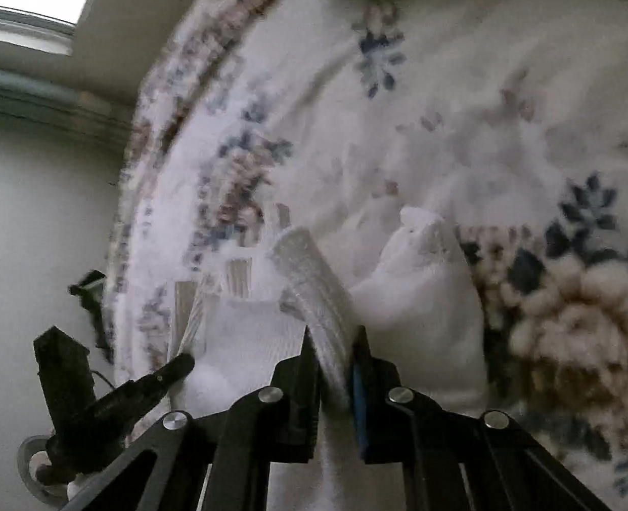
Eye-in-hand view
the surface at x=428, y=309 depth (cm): 15.4
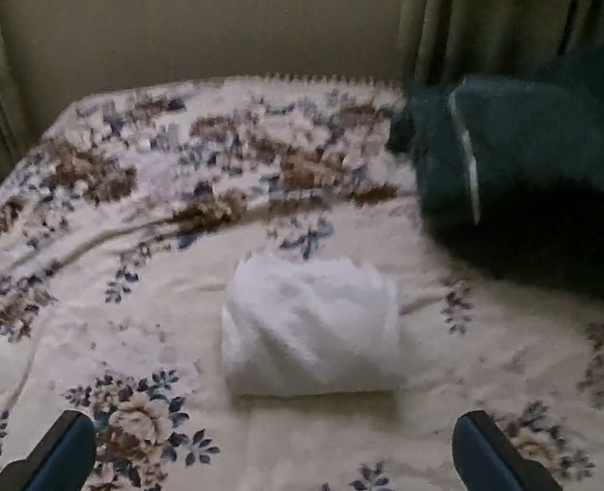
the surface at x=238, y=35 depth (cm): 138.3
